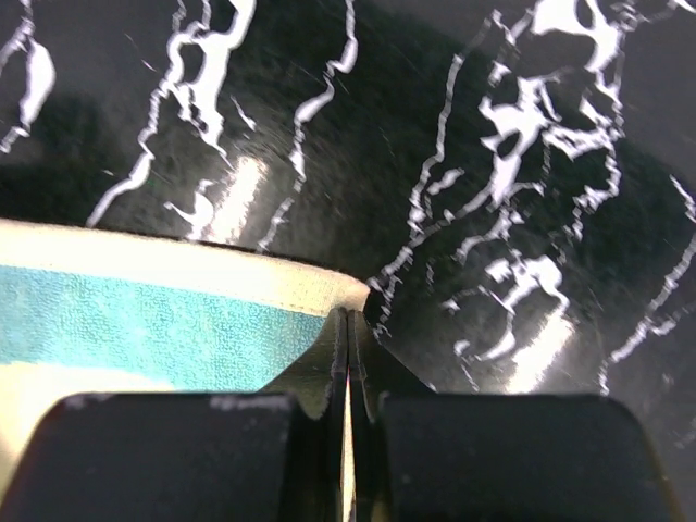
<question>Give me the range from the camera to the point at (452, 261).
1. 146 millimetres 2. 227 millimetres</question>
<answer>1. 146 millimetres</answer>
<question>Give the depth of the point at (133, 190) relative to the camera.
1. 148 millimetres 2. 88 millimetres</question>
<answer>1. 148 millimetres</answer>
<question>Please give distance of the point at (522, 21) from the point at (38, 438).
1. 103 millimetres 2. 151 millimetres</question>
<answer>2. 151 millimetres</answer>
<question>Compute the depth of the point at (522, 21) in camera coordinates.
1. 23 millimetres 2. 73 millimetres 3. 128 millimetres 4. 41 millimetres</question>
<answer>3. 128 millimetres</answer>
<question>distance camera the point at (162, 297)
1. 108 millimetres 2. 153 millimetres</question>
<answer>2. 153 millimetres</answer>
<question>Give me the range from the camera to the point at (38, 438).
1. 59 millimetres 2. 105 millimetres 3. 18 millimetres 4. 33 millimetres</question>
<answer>4. 33 millimetres</answer>
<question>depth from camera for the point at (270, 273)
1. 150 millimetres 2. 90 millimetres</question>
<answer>1. 150 millimetres</answer>
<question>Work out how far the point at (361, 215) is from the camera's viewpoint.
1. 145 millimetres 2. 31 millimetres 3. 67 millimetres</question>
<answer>1. 145 millimetres</answer>
